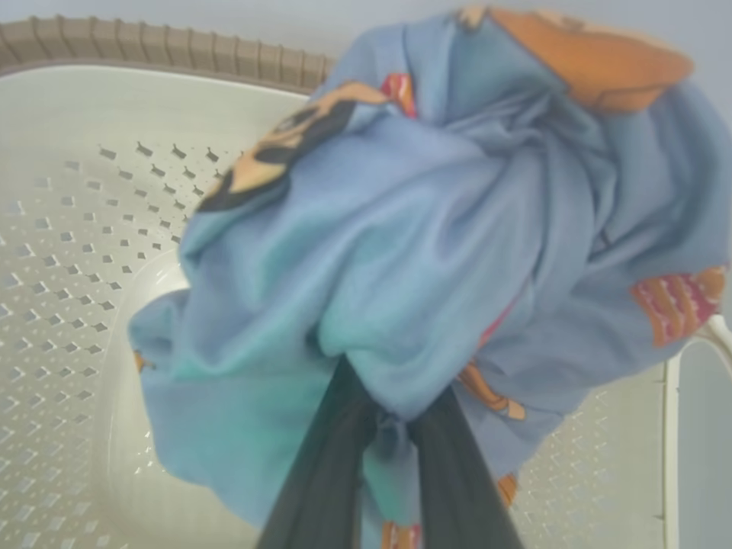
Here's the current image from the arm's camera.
Prompt: Please report the distance between the lens and the basket located at (27, 252).
A) 16 cm
B) 28 cm
Response: A

Prompt: How far would I have to move to get from the basket located at (27, 252) to the surface at (74, 121) in a straight line?
A) 12 cm
B) 6 cm
Response: B

Prompt: If I drew a straight line from the surface at (96, 364) to the surface at (115, 434), how long would it be?
A) 7 cm
B) 4 cm
Response: B

Prompt: Checking: how far is the surface at (74, 494) from my camera right now?
A) 14 cm
B) 20 cm
Response: B

Prompt: distance camera the surface at (115, 434)
A) 32 cm
B) 22 cm
C) 46 cm
D) 16 cm
Response: B

Prompt: Looking at this photo, is the surface at (96, 364) farther from the camera than the surface at (33, 251)?
A) Yes
B) No
Response: A

